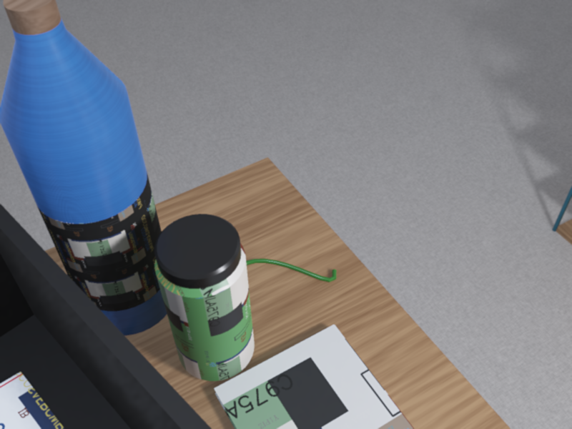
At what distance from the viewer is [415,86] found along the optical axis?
7.825ft

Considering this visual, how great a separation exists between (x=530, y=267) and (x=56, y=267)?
5.307 feet

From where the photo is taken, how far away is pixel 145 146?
2177 millimetres

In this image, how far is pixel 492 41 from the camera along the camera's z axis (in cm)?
259.0

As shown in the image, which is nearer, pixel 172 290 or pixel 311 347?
pixel 172 290

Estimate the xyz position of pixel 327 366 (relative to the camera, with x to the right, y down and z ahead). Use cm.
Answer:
(3.6, 13.2, 54.6)

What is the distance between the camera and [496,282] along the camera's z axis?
69.32 inches

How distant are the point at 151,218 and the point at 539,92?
7.102 feet

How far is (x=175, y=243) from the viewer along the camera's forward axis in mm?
460

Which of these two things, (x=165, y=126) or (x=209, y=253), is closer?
(x=209, y=253)

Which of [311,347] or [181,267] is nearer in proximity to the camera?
[181,267]

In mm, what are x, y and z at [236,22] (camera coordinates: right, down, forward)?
(-215, -830, 2721)

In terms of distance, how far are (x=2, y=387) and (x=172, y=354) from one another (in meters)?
0.16

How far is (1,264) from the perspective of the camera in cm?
53.5

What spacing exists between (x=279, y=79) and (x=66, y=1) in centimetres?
116.1

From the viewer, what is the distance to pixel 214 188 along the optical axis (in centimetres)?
71.1

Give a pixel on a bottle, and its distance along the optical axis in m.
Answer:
(83,165), 0.429 m

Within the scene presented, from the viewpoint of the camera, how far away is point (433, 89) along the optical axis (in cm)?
237.4
